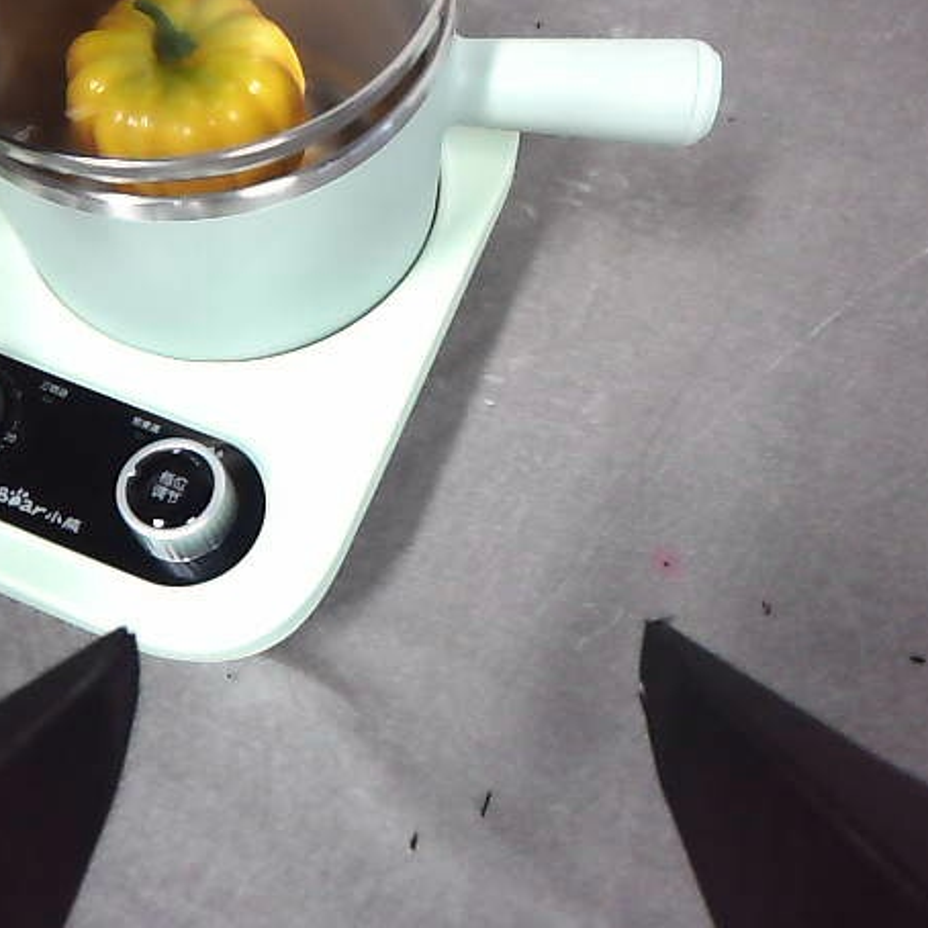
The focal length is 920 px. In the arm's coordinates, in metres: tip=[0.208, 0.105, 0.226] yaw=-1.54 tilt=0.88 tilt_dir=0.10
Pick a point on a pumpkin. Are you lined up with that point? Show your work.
Pumpkin: at (182, 70)
Where the gripper would land, going straight down: (428, 828)
Gap right in the picture ≈ -0.075 m
Gap up in the picture ≈ 0.215 m
Picture right, in the arm's axes = (cos(yaw), sin(yaw)) = (cos(-1.54), sin(-1.54)) = (0.031, -1.000)
Picture up, in the arm's axes = (-sin(yaw), cos(yaw)) = (1.000, 0.031)
Move = gap right × picture right + gap up × picture up = -0.075 × (0.031, -1.000) + 0.215 × (1.000, 0.031) = (0.213, 0.082) m
New position = tip + move = (0.208, 0.105) + (0.213, 0.082) = (0.421, 0.187) m
Distance to move = √(0.213² + 0.082²) = 0.228 m
Lined up (within 0.02 m)? 0.228 ≥ 0.02, so no
